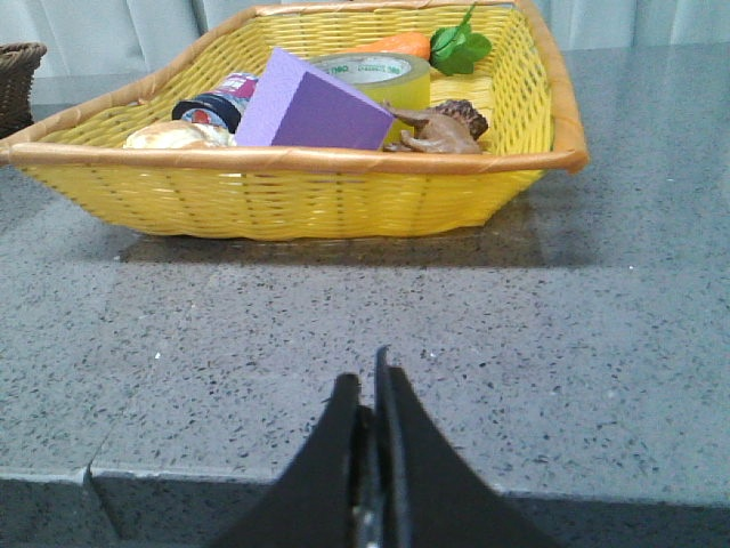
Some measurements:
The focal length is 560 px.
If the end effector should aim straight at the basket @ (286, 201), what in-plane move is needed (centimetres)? left by 4.1, up by 0.2
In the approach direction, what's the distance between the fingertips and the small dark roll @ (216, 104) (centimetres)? 30.6
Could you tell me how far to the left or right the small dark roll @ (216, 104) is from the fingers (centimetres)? left by 10.6
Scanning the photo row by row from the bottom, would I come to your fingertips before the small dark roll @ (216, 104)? yes
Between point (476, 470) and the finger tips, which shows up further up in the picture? the finger tips
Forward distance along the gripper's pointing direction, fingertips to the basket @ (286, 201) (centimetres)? 16.8
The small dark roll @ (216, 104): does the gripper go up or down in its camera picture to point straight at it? up
